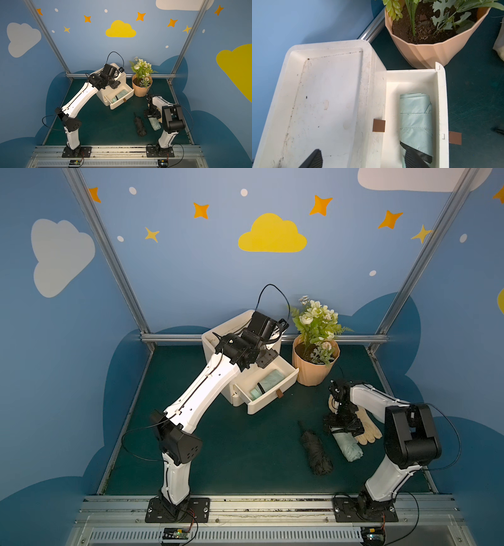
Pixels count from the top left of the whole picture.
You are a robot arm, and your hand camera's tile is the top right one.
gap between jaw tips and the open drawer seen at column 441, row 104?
The open drawer seen at column 441, row 104 is 0.194 m away.
